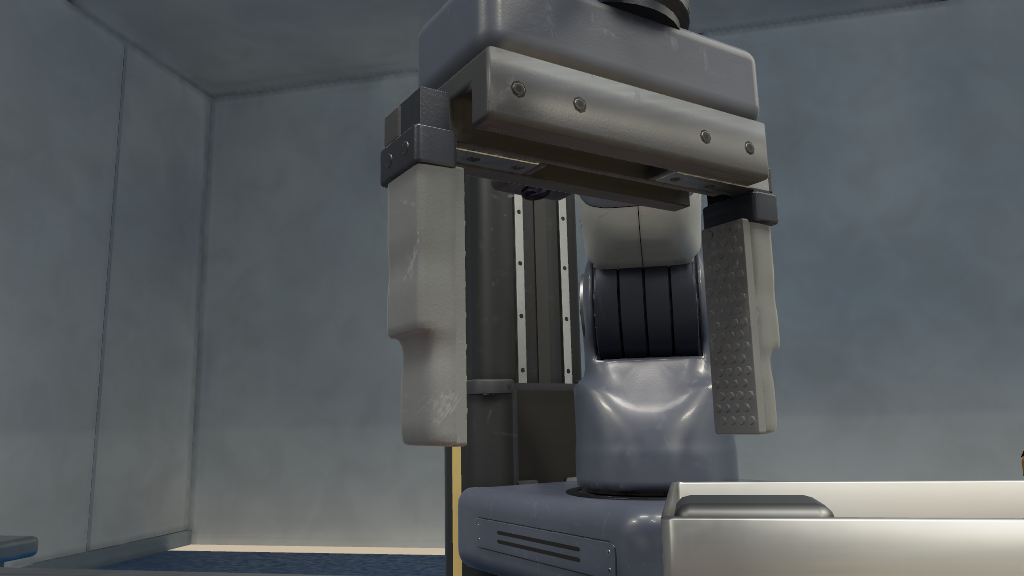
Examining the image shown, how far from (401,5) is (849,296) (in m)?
3.917

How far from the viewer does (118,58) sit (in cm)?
588.0

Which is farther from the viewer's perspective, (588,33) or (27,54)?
(27,54)

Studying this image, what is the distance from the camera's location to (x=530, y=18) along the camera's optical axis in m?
0.209

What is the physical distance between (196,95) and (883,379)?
20.264 ft

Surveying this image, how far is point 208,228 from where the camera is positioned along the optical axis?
679.5 cm

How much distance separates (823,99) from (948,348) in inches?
80.33

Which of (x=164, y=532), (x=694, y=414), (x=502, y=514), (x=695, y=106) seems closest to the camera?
(x=695, y=106)

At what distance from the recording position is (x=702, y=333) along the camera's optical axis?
25.90 inches

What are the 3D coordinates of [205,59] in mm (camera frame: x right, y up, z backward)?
(-2572, 1918, -6308)

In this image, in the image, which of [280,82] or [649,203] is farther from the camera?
[280,82]

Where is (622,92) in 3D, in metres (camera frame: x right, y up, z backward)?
(0.033, 0.058, -0.224)

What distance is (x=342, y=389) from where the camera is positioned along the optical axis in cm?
623.5

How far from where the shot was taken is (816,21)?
5.860 meters

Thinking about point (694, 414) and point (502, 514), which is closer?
point (694, 414)

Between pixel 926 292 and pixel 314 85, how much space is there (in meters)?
5.292

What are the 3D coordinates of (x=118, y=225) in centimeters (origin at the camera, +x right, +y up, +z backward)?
(-302.0, 48.0, -576.9)

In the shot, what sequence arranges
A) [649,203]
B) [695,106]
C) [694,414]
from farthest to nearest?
[694,414], [649,203], [695,106]

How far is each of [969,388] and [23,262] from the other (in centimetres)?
641.2

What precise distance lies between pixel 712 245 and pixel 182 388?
680.5 centimetres

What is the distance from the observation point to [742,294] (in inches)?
10.27

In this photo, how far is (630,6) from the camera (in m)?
0.228

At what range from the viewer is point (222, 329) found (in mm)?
6587
